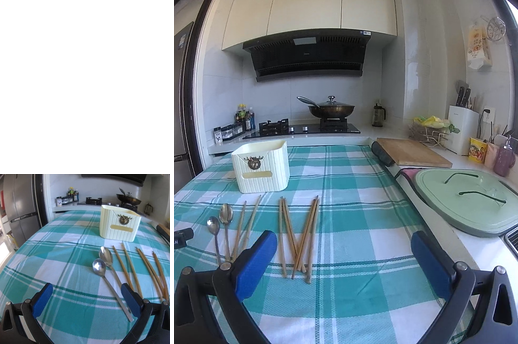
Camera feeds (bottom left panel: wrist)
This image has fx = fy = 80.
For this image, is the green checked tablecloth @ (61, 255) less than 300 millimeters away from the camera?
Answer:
Yes.
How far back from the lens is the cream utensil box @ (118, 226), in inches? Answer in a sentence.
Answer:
The range from the camera to the cream utensil box @ (118, 226) is 10.6 inches.
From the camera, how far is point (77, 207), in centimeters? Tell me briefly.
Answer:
The camera sees point (77, 207) at a depth of 64.5 centimeters.
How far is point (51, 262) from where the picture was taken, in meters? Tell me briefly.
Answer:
The range from the camera to point (51, 262) is 0.231 meters.
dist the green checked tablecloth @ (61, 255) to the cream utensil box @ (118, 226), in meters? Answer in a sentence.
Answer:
The distance of the green checked tablecloth @ (61, 255) from the cream utensil box @ (118, 226) is about 0.233 meters.
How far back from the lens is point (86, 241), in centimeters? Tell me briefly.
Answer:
Point (86, 241) appears at a camera distance of 30.4 centimeters.
